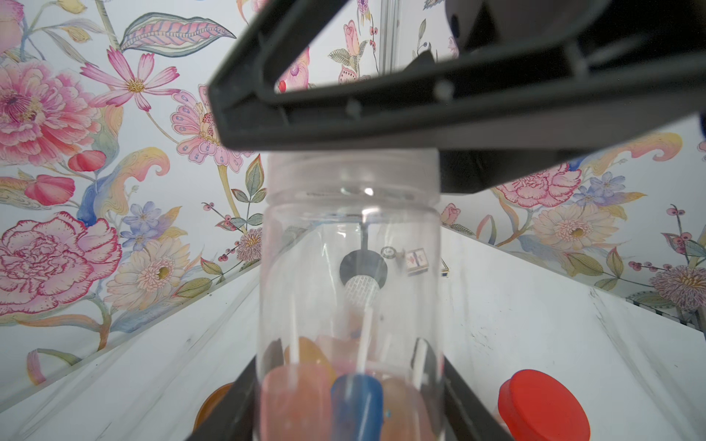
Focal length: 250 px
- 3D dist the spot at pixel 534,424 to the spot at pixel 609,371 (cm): 25.7
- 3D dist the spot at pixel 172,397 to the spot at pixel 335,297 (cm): 42.3
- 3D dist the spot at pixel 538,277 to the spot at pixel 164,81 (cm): 77.5
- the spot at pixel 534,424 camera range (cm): 23.0
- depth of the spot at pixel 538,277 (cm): 52.7
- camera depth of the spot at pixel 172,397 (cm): 34.4
